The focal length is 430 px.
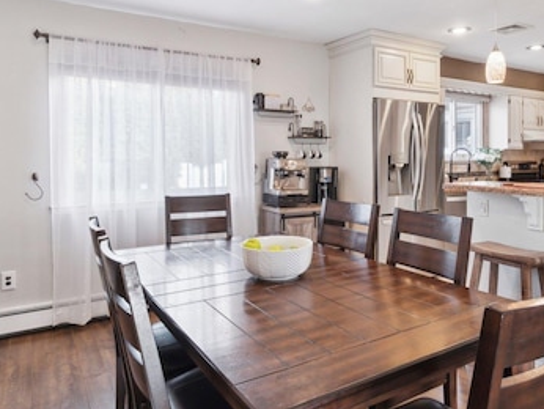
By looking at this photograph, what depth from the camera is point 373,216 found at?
2.14m

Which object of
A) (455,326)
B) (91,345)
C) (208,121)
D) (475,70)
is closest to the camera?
(455,326)

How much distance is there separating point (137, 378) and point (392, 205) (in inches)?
126

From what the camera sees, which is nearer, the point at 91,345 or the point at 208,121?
the point at 91,345

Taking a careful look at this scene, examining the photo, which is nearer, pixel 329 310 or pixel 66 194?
pixel 329 310

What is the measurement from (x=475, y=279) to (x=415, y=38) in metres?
2.52

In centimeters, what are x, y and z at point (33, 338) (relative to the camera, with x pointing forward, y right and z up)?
(327, -167, -92)

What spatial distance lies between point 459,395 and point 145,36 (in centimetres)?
334

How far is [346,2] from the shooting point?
3086 millimetres

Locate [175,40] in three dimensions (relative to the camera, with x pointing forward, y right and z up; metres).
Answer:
(3.58, -0.81, 1.41)

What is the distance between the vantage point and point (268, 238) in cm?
195

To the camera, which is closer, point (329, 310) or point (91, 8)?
point (329, 310)

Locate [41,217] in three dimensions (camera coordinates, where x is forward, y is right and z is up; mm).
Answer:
(3309, -1681, -76)

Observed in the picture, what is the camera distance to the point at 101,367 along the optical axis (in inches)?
111

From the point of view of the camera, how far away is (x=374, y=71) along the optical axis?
3853 mm

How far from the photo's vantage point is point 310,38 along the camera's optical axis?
161 inches

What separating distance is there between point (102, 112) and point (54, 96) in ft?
1.11

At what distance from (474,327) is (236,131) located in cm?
294

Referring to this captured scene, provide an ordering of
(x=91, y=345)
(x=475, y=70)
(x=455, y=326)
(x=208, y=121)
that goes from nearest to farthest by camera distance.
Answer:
(x=455, y=326) → (x=91, y=345) → (x=208, y=121) → (x=475, y=70)

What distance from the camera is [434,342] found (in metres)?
1.16

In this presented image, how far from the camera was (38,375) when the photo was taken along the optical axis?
274 cm

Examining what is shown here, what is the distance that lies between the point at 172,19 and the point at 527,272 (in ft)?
10.5

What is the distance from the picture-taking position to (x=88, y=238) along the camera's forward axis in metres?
3.41
